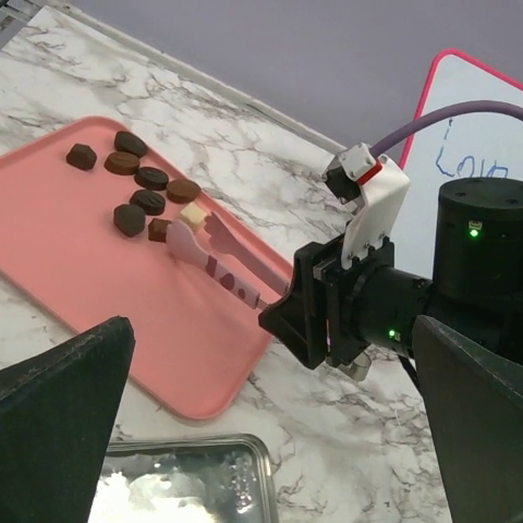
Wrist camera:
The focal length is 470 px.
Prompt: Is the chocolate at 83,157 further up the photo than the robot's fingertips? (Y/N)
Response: Y.

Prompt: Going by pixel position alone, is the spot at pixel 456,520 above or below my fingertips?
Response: In the frame, the spot at pixel 456,520 is below the fingertips.

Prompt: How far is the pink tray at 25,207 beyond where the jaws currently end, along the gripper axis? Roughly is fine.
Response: 24 centimeters in the pointing direction.

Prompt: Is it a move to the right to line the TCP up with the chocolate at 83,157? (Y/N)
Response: N.

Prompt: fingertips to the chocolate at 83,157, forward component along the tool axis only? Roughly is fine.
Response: Something like 31 centimeters.

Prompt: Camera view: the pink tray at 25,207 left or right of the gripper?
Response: Left, that's it.

